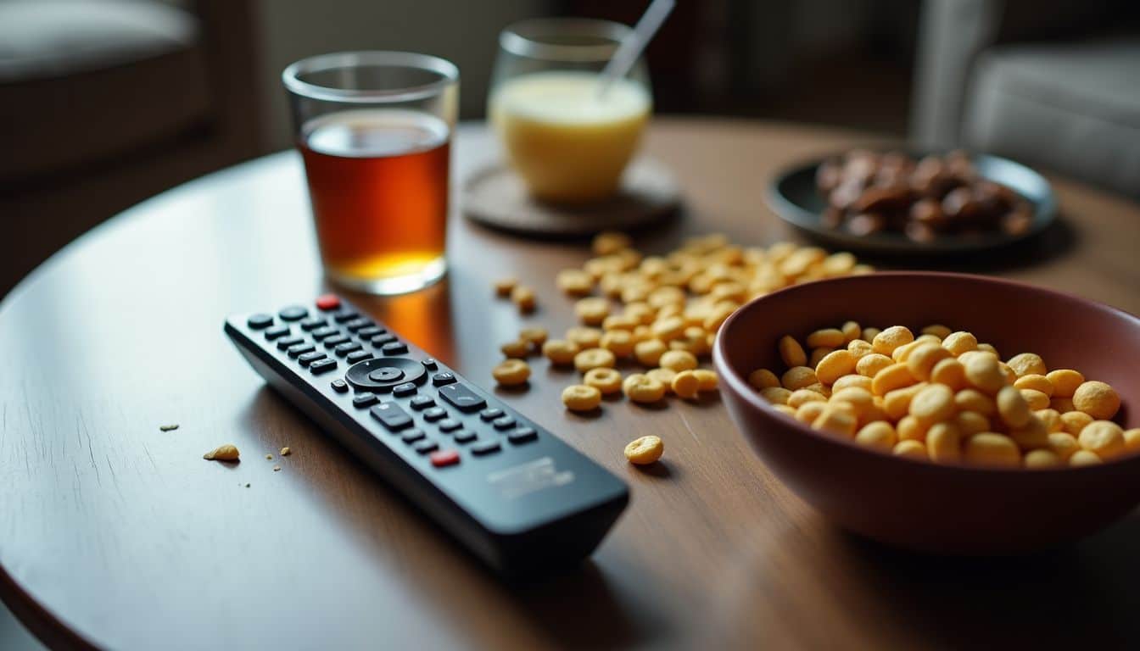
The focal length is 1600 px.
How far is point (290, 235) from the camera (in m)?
0.751
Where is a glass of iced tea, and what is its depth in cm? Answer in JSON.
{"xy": [377, 164], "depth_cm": 67.7}
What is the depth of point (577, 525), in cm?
50.3
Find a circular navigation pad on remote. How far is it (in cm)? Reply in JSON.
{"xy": [385, 373], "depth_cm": 57.5}
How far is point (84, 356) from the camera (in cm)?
63.5
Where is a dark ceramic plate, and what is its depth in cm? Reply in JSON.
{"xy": [994, 169], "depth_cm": 81.9}
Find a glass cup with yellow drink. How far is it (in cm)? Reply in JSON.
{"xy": [567, 108], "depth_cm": 78.9}
